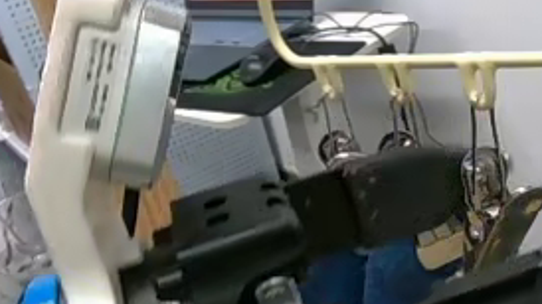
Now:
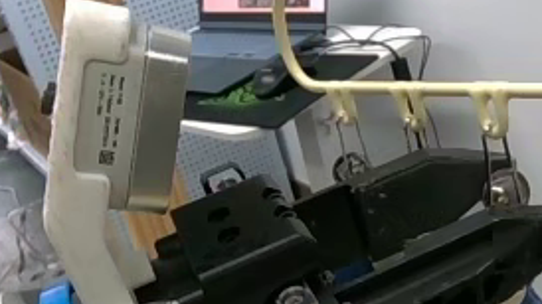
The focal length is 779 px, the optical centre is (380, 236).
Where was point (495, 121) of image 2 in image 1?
[482, 92]
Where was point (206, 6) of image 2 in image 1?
out of view
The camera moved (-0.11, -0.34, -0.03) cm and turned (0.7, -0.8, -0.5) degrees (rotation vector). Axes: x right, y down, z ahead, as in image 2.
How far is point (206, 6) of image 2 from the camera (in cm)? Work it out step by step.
In image 1: out of view, so can't triangulate
Estimated depth ≈ 141.4 cm
